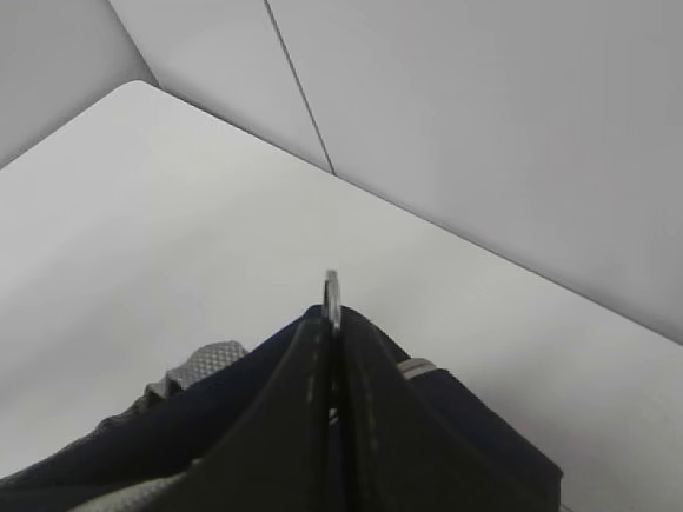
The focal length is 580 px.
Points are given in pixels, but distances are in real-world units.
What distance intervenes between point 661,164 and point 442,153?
14.2 centimetres

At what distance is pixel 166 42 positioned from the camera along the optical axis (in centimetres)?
64.1

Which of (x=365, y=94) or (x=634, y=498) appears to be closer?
(x=634, y=498)

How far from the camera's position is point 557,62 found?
0.250 meters

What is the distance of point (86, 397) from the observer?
43.9 cm

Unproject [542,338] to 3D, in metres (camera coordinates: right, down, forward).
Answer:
(0.121, 0.049, 0.350)

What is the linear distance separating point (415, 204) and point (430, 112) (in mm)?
108

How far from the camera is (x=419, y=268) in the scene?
415 millimetres

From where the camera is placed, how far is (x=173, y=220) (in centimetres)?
54.9

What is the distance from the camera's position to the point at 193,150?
0.619 meters

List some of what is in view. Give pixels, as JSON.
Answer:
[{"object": "thin metal ring", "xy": [332, 294]}]

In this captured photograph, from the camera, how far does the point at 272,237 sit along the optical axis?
19.26 inches

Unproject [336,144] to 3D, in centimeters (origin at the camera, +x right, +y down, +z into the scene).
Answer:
(-0.4, -9.3, 47.6)

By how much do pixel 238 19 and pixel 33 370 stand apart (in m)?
0.328

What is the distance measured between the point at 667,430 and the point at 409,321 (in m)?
0.157

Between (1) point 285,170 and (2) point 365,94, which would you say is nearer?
(2) point 365,94

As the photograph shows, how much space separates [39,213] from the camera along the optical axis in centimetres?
63.4

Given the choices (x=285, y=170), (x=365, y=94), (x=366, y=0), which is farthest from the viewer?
(x=285, y=170)
